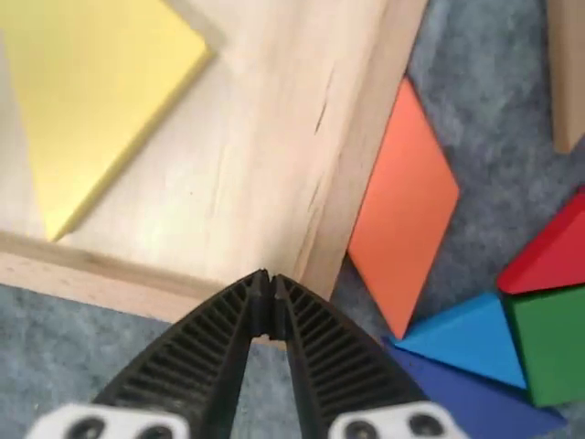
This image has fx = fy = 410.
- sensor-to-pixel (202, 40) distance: 11 centimeters.
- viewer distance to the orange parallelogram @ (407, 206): 12 centimeters.
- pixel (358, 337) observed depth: 10 centimeters.
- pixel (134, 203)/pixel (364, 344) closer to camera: Pixel (364, 344).
